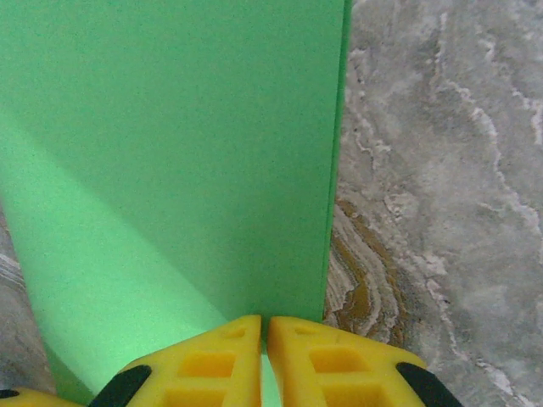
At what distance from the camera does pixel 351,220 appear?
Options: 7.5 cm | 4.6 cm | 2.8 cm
7.5 cm
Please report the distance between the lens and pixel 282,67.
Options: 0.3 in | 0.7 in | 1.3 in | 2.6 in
2.6 in
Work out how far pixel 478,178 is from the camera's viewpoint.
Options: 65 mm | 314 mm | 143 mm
65 mm
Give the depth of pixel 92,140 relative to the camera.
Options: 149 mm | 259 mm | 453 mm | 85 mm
85 mm
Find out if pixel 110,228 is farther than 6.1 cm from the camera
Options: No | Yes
Yes
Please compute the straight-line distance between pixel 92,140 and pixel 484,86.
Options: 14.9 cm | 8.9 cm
8.9 cm
